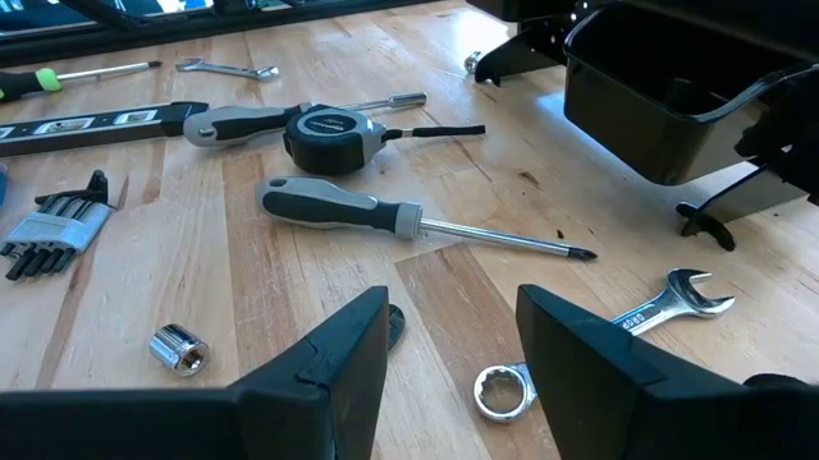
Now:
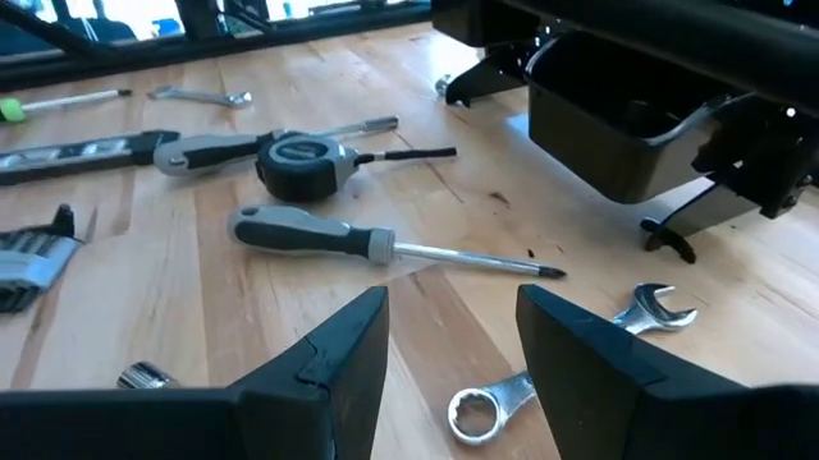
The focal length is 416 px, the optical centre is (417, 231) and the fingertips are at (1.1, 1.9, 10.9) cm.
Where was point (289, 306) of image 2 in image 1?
[315, 277]
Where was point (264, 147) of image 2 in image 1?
[292, 119]
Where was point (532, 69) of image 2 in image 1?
[572, 42]
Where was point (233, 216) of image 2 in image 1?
[260, 187]
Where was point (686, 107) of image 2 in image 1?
[735, 87]
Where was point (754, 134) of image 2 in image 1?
[806, 118]
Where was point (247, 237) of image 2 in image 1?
[274, 207]
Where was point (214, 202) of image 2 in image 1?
[242, 173]
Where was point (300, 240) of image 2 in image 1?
[327, 213]
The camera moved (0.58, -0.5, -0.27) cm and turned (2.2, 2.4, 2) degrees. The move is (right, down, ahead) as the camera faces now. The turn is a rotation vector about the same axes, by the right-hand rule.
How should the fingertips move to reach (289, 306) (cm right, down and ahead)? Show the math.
Same point in image 1: (315, 277)
Lens distortion: small, but the shift is too small to rely on once the turn is undone
Depth ~ 22.7 cm
Right of the camera = (x - centre x) * depth / focal length = (289 - 417) * 22.7 / 416 = -7.0 cm
Down from the camera = (y - centre y) * depth / focal length = (306 - 231) * 22.7 / 416 = 4.1 cm
From the fingertips = (right, down, depth) - fingertips = (-7.0, 4.1, 22.7) - (1.1, 1.9, 10.9) = (-8.1, 2.2, 11.8) cm
Between the fingers? no
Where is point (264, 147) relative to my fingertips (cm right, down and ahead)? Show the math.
Same point in image 1: (292, 119)
Lens distortion: small
With the camera's turn undone = (292, 119) rotated by (-2.2, -2.4, -2) degrees = (270, 139)
Shift in y = 139 - 147 = -8 px, too small to triangulate
Depth ~ 29.6 cm
Right of the camera = (x - centre x) * depth / focal length = (264 - 417) * 29.6 / 416 = -10.9 cm
Down from the camera = (y - centre y) * depth / focal length = (147 - 231) * 29.6 / 416 = -6.0 cm
From the fingertips = (right, down, depth) - fingertips = (-10.9, -6.0, 29.6) - (1.1, 1.9, 10.9) = (-12.0, -7.9, 18.7) cm
Between the fingers? no
